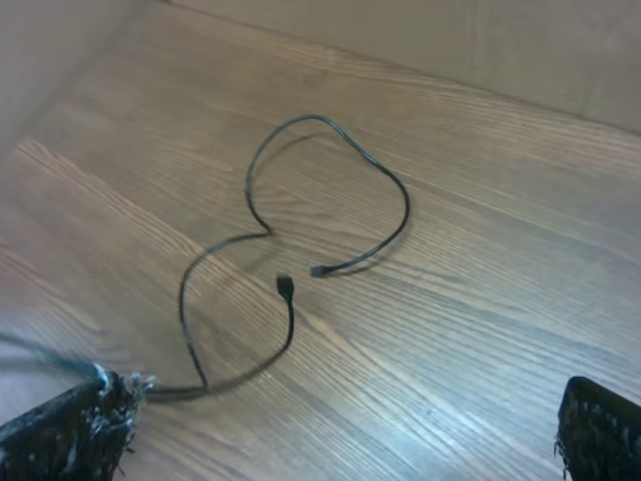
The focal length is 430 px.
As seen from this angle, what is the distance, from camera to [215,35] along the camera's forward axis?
2.666 feet

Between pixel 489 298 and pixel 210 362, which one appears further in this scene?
pixel 210 362

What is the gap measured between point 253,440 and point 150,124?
54.7 centimetres

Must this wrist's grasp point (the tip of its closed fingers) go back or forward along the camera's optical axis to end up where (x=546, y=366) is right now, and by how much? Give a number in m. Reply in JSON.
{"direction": "forward", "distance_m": 0.319}

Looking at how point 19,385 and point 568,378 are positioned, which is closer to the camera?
point 568,378

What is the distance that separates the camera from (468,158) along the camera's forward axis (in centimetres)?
54.0

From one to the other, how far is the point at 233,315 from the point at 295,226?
13.9 centimetres

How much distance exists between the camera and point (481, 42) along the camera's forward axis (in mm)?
516

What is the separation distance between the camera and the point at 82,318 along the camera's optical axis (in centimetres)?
62.4

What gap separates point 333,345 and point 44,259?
0.49 m

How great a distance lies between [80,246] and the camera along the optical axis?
0.69m

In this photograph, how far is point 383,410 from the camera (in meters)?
0.45

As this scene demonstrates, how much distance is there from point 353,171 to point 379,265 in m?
0.14

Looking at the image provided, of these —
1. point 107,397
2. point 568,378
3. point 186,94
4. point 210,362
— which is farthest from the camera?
point 186,94

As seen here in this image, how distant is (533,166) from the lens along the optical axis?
1.665 feet

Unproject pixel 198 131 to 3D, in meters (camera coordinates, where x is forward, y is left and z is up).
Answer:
(0.714, 0.196, 0.176)

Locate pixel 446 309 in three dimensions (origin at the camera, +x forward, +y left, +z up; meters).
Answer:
(0.469, -0.140, -0.076)

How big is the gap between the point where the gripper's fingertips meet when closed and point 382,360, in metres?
0.39

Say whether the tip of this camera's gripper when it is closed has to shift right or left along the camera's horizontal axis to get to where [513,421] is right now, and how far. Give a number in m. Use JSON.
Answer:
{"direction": "right", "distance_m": 0.179}

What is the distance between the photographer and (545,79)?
1.652 ft

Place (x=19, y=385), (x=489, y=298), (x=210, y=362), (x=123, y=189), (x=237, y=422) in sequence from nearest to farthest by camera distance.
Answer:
1. (x=489, y=298)
2. (x=237, y=422)
3. (x=210, y=362)
4. (x=19, y=385)
5. (x=123, y=189)

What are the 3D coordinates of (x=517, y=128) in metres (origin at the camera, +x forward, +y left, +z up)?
(0.535, -0.252, 0.143)

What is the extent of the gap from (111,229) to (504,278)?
1.855 ft

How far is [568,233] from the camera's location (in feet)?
1.51

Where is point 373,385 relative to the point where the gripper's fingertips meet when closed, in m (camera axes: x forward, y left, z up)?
(0.365, -0.050, -0.120)

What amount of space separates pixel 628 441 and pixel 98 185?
2.604ft

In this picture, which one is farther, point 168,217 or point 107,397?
point 168,217
